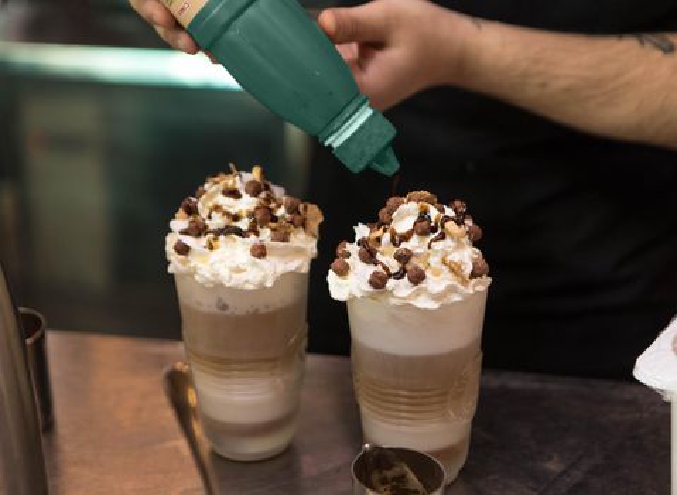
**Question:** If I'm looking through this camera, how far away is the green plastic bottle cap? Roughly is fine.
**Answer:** Roughly 960 mm.

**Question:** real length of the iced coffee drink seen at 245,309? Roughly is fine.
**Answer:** Somewhere around 190 mm.

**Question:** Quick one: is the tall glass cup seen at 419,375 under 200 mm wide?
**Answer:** yes

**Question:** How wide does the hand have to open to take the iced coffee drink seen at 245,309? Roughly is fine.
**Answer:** Somewhere near 81 mm.

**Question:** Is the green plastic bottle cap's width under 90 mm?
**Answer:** yes

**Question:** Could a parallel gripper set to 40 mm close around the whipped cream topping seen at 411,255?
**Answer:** no

